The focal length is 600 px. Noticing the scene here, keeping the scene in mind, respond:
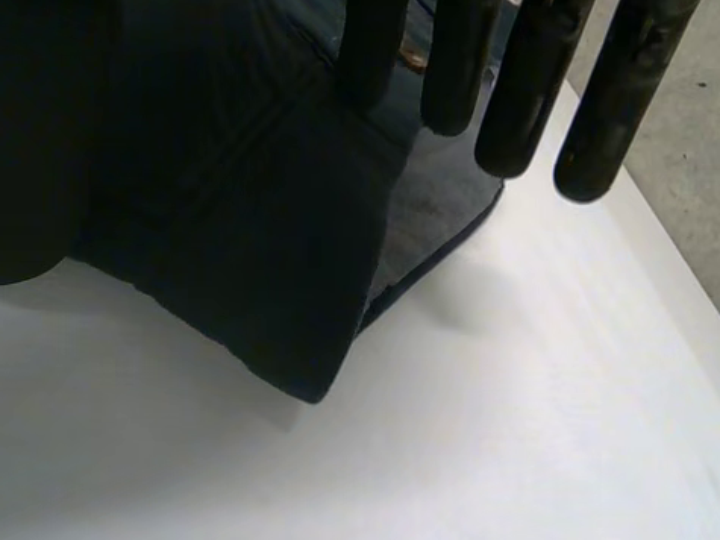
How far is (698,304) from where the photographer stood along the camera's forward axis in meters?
0.450

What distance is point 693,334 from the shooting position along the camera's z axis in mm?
385

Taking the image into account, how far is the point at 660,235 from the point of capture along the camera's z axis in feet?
1.630

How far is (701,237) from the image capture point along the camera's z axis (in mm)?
506

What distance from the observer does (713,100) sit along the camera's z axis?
518 millimetres

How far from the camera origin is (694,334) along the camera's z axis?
389mm

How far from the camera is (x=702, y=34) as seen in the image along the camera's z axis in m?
0.537
